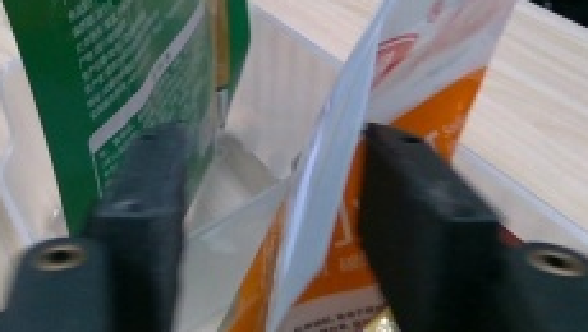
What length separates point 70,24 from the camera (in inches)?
4.99

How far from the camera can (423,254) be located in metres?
0.077

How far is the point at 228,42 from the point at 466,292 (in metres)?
0.206

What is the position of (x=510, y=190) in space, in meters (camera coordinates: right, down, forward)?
(0.070, 0.007, 0.194)

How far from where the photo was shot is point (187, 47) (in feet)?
0.646

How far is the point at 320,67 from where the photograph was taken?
250mm

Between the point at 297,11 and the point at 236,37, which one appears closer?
the point at 236,37

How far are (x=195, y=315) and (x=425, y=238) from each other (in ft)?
0.624

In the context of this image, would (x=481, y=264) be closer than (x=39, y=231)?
Yes

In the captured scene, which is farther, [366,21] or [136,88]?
[366,21]

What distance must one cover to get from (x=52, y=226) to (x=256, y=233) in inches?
4.66

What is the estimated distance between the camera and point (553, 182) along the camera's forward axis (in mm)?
321

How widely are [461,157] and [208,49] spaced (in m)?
0.105

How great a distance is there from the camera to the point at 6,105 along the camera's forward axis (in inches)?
9.67

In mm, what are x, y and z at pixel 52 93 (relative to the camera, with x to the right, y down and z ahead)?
(-58, -18, 127)

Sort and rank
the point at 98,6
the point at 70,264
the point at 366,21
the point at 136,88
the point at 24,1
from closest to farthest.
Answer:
the point at 70,264 → the point at 24,1 → the point at 98,6 → the point at 136,88 → the point at 366,21

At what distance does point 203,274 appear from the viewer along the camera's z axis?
0.235 meters

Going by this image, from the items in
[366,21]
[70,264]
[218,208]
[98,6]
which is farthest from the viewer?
[366,21]

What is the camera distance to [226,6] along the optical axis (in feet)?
0.792

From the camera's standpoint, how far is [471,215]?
7.3cm

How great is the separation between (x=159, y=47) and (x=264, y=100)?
131 mm

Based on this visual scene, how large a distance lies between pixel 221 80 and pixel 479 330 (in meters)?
0.201

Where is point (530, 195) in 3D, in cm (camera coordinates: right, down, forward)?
(7.5, 0.9, 19.1)
